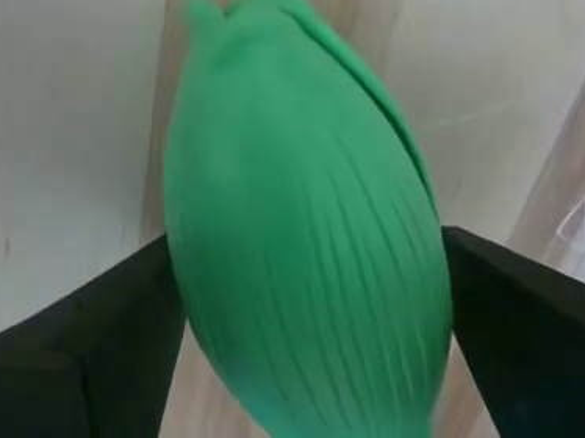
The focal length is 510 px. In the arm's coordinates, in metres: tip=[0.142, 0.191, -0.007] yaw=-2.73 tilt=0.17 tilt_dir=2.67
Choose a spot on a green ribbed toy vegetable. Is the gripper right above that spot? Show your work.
Green ribbed toy vegetable: at (304, 219)
Going straight down, the gripper lands at: (315, 247)
Error right in the picture ≈ -0.008 m
Error up in the picture ≈ 0.025 m
Picture right, in the arm's axes = (cos(yaw), sin(yaw)) = (cos(-2.73), sin(-2.73)) = (-0.916, -0.400)
Picture up, in the arm's axes = (-sin(yaw), cos(yaw)) = (0.400, -0.916)
Move = error right × picture right + error up × picture up = -0.008 × (-0.916, -0.400) + 0.025 × (0.400, -0.916) = (0.017, -0.020) m
Goal = tip + move = (0.142, 0.191) + (0.017, -0.020) = (0.159, 0.171) m
Distance to move = √(0.017² + (-0.020)²) = 0.026 m
Lined up (within 0.02 m)? 0.026 ≥ 0.02, so no
